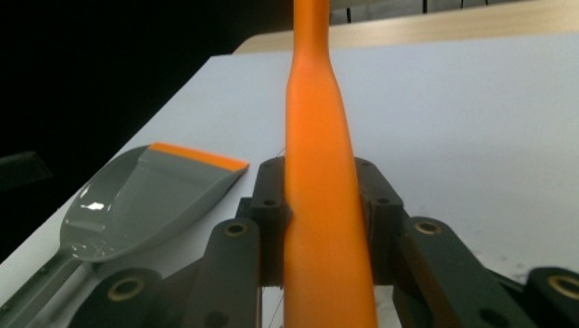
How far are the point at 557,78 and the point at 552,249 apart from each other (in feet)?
0.47

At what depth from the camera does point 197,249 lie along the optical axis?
0.25 meters

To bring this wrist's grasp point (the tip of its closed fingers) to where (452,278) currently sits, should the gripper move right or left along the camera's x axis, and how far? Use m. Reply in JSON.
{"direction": "right", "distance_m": 0.020}

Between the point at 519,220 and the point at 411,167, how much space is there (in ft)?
0.24

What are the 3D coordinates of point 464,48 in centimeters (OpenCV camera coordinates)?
(16.9, -11.0, 28.3)

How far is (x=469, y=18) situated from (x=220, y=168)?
1.094ft

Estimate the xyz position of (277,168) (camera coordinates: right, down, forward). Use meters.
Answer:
(-0.004, 0.002, 0.100)

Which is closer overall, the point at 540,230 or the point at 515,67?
the point at 540,230

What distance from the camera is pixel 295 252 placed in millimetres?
74

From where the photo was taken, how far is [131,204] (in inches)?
12.94

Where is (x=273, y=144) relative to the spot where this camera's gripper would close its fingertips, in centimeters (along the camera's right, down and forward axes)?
(-2.4, -2.6, 19.0)

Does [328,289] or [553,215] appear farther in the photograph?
[553,215]

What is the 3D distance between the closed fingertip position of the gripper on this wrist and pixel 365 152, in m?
0.15

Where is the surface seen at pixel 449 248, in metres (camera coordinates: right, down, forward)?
(0.033, 0.018, 0.061)

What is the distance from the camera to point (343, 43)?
416 mm

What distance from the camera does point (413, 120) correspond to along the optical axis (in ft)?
0.82

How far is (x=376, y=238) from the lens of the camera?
7.6 centimetres

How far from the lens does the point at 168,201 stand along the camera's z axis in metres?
0.31

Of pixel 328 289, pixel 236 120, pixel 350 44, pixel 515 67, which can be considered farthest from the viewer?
pixel 350 44

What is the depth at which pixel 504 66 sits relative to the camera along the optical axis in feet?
0.82

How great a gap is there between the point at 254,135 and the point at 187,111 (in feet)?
0.52

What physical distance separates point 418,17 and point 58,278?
1.594 feet

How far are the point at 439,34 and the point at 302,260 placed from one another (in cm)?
36.6

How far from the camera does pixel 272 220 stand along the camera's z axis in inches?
3.01

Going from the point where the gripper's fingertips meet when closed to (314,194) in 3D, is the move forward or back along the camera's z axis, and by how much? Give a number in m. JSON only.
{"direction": "back", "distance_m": 0.030}

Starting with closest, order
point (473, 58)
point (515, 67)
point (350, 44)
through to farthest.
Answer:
point (515, 67) < point (473, 58) < point (350, 44)
